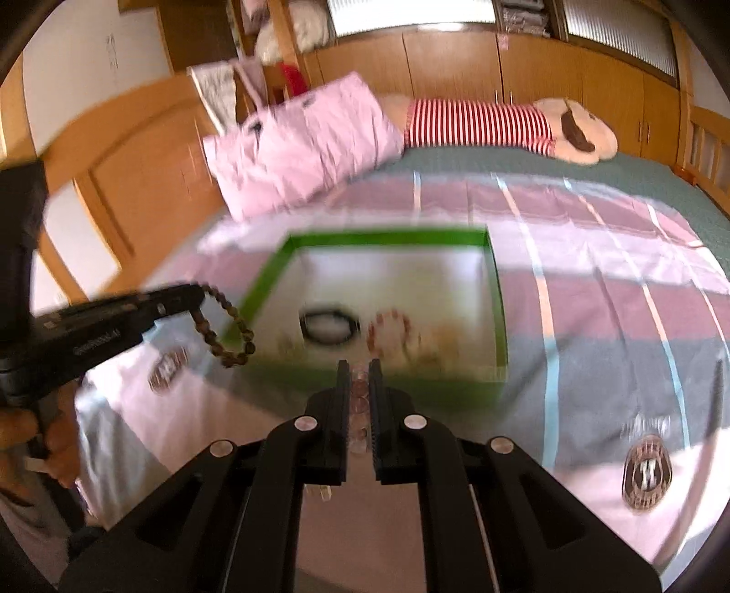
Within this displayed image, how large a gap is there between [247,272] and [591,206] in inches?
27.98

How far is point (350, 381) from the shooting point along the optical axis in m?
0.104

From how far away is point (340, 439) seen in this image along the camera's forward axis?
0.073 meters

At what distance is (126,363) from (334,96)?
2.668 feet

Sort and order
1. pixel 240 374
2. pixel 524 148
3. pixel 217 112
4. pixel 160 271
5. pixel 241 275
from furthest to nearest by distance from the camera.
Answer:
pixel 524 148, pixel 217 112, pixel 160 271, pixel 241 275, pixel 240 374

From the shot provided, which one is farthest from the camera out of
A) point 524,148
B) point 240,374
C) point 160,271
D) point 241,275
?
point 524,148

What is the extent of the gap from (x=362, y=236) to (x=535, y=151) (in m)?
0.763

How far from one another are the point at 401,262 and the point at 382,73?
1.002 m

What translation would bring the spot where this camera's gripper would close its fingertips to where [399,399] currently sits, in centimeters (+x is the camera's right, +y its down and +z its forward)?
(1.3, -0.1, -3.8)

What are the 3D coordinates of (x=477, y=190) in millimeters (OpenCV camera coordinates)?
(251, -229, 535)

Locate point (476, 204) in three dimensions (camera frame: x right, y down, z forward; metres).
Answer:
(0.227, -0.181, 0.494)

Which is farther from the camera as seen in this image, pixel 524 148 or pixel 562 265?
pixel 524 148

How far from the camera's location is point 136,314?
0.095 m

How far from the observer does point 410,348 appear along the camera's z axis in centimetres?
29.2

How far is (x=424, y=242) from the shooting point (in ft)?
1.129

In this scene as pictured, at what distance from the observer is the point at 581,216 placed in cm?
40.6

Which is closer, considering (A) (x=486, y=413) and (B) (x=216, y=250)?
(A) (x=486, y=413)

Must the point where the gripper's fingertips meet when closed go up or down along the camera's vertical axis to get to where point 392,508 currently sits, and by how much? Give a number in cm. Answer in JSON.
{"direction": "down", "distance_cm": 13.5}

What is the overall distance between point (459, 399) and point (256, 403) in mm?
207

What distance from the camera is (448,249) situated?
342 mm

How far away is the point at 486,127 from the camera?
73.9 cm

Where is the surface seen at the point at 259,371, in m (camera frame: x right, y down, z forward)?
(-0.104, 0.076, 0.270)

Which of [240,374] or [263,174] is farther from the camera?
[263,174]

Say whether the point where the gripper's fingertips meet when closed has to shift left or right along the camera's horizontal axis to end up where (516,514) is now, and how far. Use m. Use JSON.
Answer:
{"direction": "right", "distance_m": 0.033}

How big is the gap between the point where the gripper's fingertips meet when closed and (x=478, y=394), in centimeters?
12.8

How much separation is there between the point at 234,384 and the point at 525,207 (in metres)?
0.571

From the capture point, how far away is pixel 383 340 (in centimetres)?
30.7
